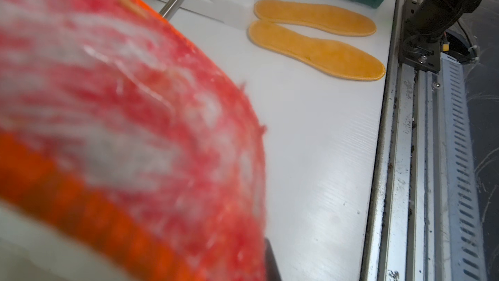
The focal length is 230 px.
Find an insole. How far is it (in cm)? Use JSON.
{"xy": [331, 56], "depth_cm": 38.7}
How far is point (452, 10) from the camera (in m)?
0.378
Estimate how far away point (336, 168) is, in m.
0.295
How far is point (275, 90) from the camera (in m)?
0.341
